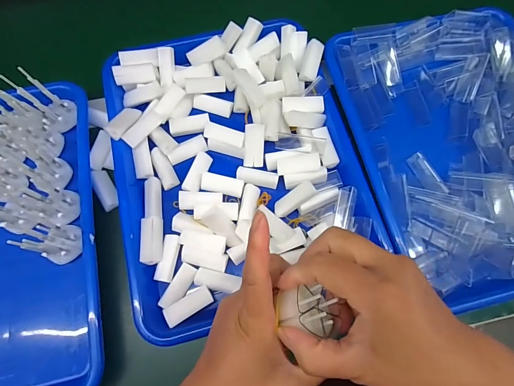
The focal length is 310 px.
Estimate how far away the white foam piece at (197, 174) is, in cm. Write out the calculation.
Endpoints: (206, 153), (188, 191)
Real size ≈ 4.6 cm
Apparent size = √((206 - 188)² + (191 - 153)²) = 42 px
Depth = focal length · real size / apparent size = 310 · 4.6 / 42 = 34.0 cm
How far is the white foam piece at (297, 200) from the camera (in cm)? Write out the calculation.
Endpoints: (275, 213), (313, 185)
Real size ≈ 4.8 cm
Apparent size = √((313 - 275)² + (213 - 185)²) = 47 px
Depth = focal length · real size / apparent size = 310 · 4.8 / 47 = 31.7 cm
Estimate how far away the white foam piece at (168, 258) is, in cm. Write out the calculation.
Endpoints: (175, 234), (161, 281)
Real size ≈ 4.9 cm
Apparent size = √((175 - 161)² + (281 - 234)²) = 49 px
Depth = focal length · real size / apparent size = 310 · 4.9 / 49 = 31.0 cm
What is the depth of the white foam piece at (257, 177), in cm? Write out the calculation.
Endpoints: (236, 173), (278, 182)
Real size ≈ 4.7 cm
Apparent size = √((278 - 236)² + (182 - 173)²) = 43 px
Depth = focal length · real size / apparent size = 310 · 4.7 / 43 = 33.9 cm
